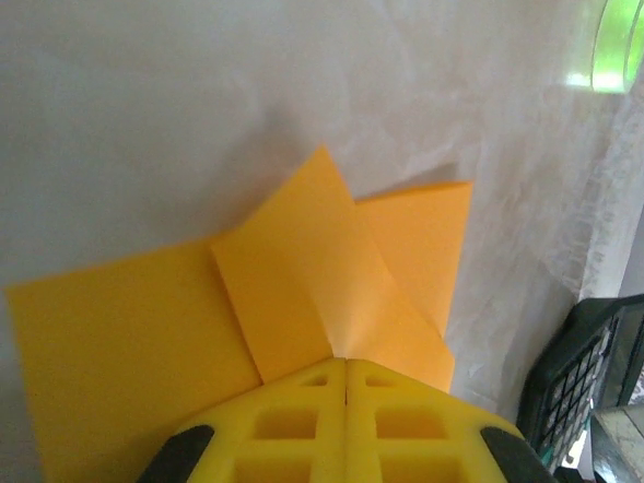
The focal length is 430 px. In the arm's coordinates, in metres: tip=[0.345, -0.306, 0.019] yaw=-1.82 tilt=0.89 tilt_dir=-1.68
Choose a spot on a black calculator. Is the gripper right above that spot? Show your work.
Black calculator: at (586, 370)
Spot straight below the gripper: (335, 374)
Error right in the picture ≈ 0.216 m
Error up in the picture ≈ -0.118 m
Picture right, in the arm's axes = (cos(yaw), sin(yaw)) = (cos(-1.82), sin(-1.82)) = (-0.247, -0.969)
Picture up, in the arm's axes = (-sin(yaw), cos(yaw)) = (0.969, -0.247)
Move = error right · picture right + error up · picture up = 0.216 · (-0.247, -0.969) + (-0.118) · (0.969, -0.247) = (-0.168, -0.180) m
Target = tip + move = (0.345, -0.306) + (-0.168, -0.180) = (0.177, -0.486) m
Distance to move = √((-0.168)² + (-0.180)²) = 0.246 m
Lined up (within 0.02 m)? 0.246 ≥ 0.02, so no
